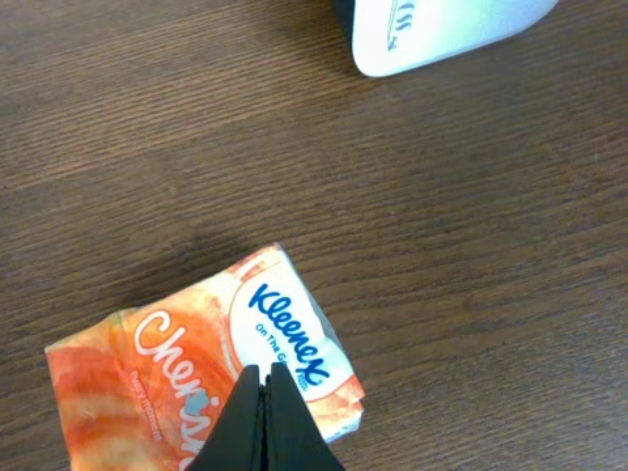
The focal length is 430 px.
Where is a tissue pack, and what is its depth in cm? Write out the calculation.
Location: (192, 366)
Edges: (66, 446), (332, 329)
Apparent span = √((332 − 66)² + (446 − 329)²) = 291 px
Physical span ≈ 7.5 cm
Depth = focal length × physical span / apparent span = 430 × 7.5 / 291 = 11.1 cm
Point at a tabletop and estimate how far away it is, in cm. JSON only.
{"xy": [46, 156], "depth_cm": 16.7}
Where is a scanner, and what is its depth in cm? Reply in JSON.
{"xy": [445, 26], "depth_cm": 15.5}
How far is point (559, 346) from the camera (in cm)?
13.4
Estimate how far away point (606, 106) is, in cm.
16.1
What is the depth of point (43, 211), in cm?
15.9
